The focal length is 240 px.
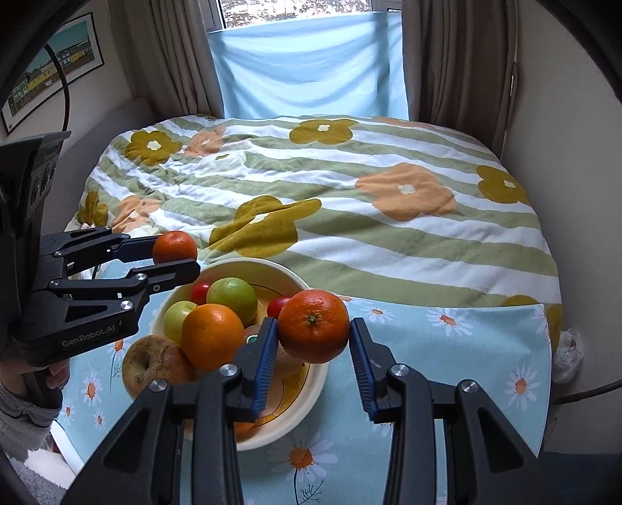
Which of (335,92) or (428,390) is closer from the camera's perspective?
(428,390)

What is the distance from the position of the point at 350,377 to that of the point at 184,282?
0.17m

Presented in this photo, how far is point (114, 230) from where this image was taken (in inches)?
27.28

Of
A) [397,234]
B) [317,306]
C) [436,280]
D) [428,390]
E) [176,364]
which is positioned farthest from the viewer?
[397,234]

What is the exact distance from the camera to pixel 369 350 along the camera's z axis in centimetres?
8.7

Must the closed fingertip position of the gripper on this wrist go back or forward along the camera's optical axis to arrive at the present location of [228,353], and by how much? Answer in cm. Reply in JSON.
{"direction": "forward", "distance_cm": 3.9}

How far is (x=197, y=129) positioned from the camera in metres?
1.06

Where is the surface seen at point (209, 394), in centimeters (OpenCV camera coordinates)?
(-3.1, 3.9, 6.1)

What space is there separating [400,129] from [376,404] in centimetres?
99.5

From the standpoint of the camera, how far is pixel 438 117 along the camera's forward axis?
910mm

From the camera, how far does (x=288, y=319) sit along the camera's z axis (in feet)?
0.36

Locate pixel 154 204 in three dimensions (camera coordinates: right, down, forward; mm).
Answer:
(-617, -237, 766)

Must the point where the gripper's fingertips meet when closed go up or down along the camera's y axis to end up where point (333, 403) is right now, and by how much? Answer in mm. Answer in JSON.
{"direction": "down", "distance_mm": 90}

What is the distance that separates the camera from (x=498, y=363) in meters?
0.18

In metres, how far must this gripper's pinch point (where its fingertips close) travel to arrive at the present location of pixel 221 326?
0.08

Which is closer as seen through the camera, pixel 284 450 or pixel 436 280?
pixel 284 450

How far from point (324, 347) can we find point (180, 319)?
0.16 m

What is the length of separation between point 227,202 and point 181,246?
1.914 feet

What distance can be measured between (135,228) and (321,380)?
2.687 feet

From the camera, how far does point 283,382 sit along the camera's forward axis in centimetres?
20.3

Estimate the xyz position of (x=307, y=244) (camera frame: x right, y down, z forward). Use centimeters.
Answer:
(-1.0, -4.6, 53.0)

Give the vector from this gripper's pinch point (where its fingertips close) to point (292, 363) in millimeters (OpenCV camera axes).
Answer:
(-17, 46, 60)

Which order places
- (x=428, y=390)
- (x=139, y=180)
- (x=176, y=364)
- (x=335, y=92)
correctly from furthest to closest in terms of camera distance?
1. (x=335, y=92)
2. (x=139, y=180)
3. (x=176, y=364)
4. (x=428, y=390)

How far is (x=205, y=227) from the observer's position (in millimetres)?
643

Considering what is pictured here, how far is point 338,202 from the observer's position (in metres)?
0.58

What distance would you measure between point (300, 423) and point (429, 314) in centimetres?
18.4
